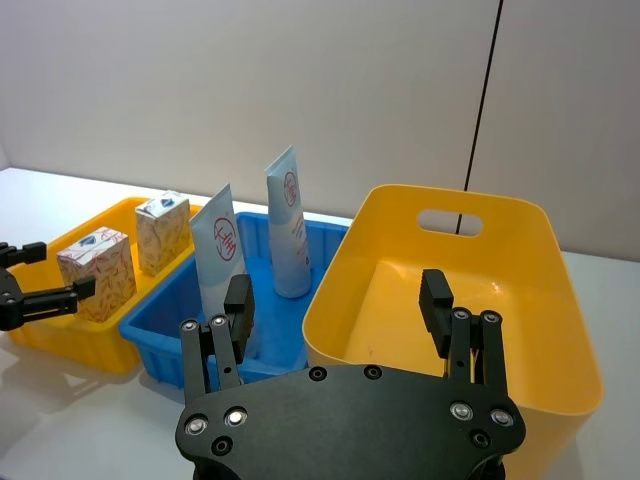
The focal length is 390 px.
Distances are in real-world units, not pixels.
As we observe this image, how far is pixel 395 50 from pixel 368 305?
1.009 feet

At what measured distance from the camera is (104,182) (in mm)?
758

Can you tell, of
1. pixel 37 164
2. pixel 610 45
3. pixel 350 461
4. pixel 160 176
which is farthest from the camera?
pixel 37 164

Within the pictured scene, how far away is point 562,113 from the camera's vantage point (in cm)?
44.7

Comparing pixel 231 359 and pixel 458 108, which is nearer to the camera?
pixel 231 359

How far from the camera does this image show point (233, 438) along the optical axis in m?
0.104

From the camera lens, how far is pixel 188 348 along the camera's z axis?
14.5 cm

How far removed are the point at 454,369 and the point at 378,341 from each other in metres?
0.265

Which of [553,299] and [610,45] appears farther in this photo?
[610,45]

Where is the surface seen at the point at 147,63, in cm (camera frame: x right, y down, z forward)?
(-26.9, -27.0, 60.4)

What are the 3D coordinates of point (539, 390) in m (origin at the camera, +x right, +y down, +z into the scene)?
(0.171, 0.120, 0.305)

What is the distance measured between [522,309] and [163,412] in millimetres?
356

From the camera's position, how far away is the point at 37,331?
1.239 feet

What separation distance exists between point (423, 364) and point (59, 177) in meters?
0.775

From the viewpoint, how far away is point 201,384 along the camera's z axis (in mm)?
134

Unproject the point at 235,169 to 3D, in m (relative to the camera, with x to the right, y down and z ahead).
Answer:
(-0.144, -0.115, 0.657)

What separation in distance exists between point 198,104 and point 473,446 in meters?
0.622

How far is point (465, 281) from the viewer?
0.460m

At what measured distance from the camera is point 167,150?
0.681m

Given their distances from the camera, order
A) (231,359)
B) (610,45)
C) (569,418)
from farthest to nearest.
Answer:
(610,45)
(569,418)
(231,359)

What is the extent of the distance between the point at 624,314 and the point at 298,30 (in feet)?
1.679

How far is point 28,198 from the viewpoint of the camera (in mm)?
698

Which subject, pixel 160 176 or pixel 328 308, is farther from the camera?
pixel 160 176
